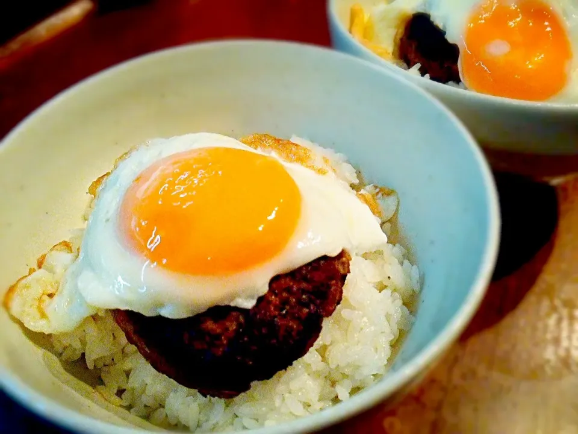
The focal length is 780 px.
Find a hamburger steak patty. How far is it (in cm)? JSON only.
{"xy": [242, 332], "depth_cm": 17.7}
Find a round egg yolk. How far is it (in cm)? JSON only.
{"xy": [212, 211], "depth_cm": 18.1}
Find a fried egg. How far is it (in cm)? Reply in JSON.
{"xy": [205, 229], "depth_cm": 17.9}
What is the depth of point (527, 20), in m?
0.249
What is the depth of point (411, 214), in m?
0.213
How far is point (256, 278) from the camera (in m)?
0.178
